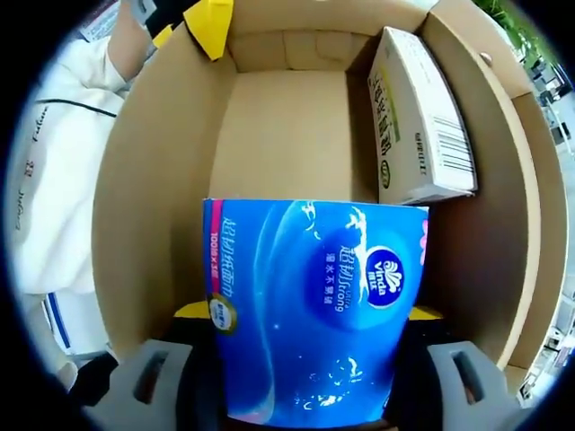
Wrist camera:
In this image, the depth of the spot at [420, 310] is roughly 3.2 inches.
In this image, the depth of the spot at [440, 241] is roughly 3.3 inches.
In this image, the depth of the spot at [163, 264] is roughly 3.2 inches.
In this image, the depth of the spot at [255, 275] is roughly 2.5 inches.
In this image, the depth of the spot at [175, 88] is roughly 2.6 inches.
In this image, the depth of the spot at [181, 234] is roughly 3.8 inches.
